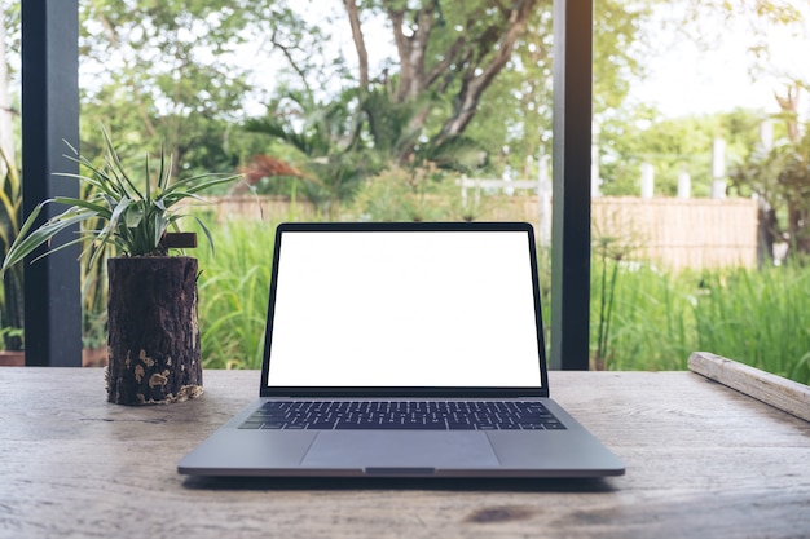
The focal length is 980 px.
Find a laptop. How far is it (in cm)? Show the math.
Pixel: (403, 362)
Opposite edges: (263, 366), (542, 358)
Size in the image = sqrt((542 - 263)**2 + (366 - 358)**2) = 279 px
Actual size ~ 29.0 cm
Distance from the camera = focal length * actual size / size in the image = 980 * 29.0 / 279 = 101.9 cm
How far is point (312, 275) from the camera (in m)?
1.044
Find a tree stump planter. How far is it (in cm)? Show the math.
Pixel: (153, 330)
Opposite edges: (153, 256), (154, 403)
Size in the image = sqrt((154 - 153)**2 + (403 - 256)**2) = 147 px
Actual size ~ 15.2 cm
Distance from the camera = focal length * actual size / size in the image = 980 * 15.2 / 147 = 101.3 cm
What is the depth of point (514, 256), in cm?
104.9
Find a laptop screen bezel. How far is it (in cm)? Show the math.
Pixel: (405, 391)
Opposite edges: (268, 310), (540, 316)
Size in the image = sqrt((540 - 268)**2 + (316 - 310)**2) = 272 px
Actual size ~ 27.8 cm
Distance from the camera = focal length * actual size / size in the image = 980 * 27.8 / 272 = 100.2 cm
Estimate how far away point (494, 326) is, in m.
1.022
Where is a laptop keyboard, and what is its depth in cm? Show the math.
Pixel: (405, 414)
Opposite edges: (250, 416), (563, 427)
Size in the image = sqrt((563 - 250)**2 + (427 - 416)**2) = 313 px
Actual size ~ 29.7 cm
Distance from the camera = focal length * actual size / size in the image = 980 * 29.7 / 313 = 93.0 cm
